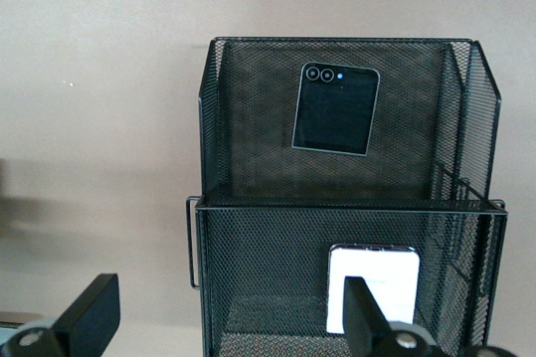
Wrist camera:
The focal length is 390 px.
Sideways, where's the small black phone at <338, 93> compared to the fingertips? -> right by 8.5 cm
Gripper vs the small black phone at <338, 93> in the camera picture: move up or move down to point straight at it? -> up
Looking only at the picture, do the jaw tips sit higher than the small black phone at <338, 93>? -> no
